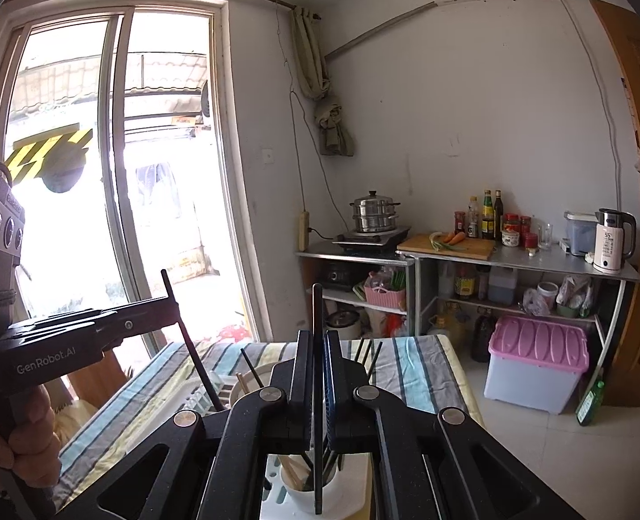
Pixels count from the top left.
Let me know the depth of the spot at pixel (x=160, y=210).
About 2.68 meters.
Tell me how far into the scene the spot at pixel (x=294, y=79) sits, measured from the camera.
1.51 meters.
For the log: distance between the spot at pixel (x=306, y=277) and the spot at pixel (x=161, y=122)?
Approximately 2.57 meters.
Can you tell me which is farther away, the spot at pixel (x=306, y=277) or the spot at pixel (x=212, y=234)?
The spot at pixel (x=212, y=234) is further.
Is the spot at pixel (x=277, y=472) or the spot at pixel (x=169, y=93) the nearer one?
The spot at pixel (x=277, y=472) is in front.
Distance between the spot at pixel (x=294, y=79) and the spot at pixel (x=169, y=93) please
My estimate is 1.86 meters.
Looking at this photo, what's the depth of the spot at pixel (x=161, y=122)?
I'd say 2.52 meters.
